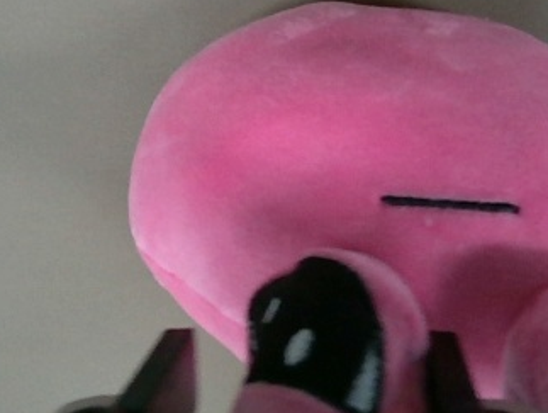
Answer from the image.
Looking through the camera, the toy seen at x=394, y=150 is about 175 mm away.
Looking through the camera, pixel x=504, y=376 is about 164 mm away.
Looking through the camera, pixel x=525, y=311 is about 162 mm away.
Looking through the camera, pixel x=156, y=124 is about 216 mm away.
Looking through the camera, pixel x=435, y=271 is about 170 mm away.
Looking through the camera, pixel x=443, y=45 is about 189 mm away.
